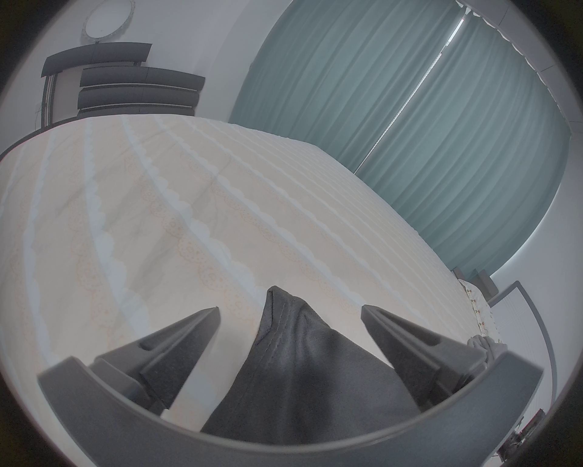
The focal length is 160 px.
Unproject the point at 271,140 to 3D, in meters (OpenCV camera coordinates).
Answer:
(-0.071, -0.338, 0.519)

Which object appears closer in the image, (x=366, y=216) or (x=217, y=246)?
(x=217, y=246)

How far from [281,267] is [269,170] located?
0.706ft

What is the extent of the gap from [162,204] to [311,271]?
16.5cm

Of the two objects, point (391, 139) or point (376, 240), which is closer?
point (376, 240)

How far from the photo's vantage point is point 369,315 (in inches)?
3.31

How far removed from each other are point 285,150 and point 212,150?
0.293 m

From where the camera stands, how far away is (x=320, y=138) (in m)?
1.273

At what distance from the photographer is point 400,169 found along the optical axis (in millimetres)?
1039

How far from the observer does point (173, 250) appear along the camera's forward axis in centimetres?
10.4

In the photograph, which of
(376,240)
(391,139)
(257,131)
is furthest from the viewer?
(391,139)

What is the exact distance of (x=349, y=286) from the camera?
177mm

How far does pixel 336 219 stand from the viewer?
288 millimetres

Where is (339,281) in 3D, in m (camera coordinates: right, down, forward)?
(0.056, 0.055, 0.175)

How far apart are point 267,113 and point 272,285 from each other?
184.8 cm

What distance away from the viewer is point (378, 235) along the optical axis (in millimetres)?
356

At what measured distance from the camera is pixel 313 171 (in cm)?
45.4

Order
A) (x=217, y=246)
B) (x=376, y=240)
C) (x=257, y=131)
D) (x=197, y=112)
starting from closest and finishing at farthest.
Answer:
(x=217, y=246) < (x=376, y=240) < (x=257, y=131) < (x=197, y=112)

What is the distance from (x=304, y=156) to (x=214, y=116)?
69.68 inches

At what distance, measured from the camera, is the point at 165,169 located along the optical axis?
154mm

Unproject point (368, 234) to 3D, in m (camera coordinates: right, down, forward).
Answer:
(0.168, 0.002, 0.322)

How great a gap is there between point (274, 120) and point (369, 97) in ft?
3.060
